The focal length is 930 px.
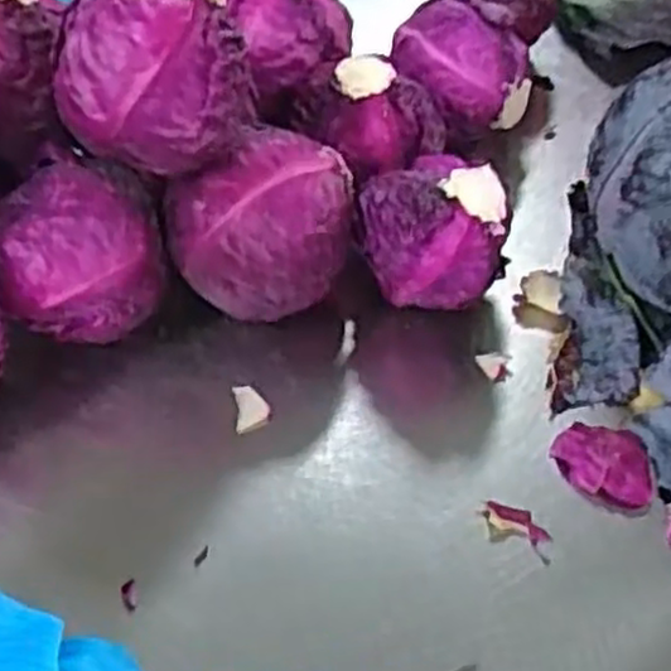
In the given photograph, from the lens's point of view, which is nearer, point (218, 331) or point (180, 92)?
point (180, 92)

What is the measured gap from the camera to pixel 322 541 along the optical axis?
0.520m

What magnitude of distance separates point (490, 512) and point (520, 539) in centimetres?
2.3

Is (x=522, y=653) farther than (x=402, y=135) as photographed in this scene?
No

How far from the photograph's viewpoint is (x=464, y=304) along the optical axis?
616 mm

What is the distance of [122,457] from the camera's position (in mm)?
554

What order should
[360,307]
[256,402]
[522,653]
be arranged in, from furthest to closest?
[360,307]
[256,402]
[522,653]

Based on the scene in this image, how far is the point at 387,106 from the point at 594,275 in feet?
0.584

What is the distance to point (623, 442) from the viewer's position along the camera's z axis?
0.545 metres

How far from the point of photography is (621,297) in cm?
62.6

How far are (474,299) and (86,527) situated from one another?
0.284m

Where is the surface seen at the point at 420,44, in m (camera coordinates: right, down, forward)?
(0.062, -0.212, 0.707)

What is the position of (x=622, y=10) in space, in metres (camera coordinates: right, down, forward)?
(0.247, -0.279, 0.843)

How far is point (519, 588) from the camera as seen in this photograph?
0.498 metres

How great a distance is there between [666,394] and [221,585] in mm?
287

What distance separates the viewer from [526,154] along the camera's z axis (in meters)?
0.759

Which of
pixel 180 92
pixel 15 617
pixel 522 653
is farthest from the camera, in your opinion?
pixel 180 92

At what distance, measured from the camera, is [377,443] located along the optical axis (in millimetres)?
563

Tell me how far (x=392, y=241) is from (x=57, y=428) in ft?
0.772

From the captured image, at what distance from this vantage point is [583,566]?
1.666 feet

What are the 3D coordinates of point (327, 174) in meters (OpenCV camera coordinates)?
(-0.005, -0.097, 0.577)

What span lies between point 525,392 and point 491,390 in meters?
0.021

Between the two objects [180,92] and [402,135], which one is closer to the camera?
[180,92]
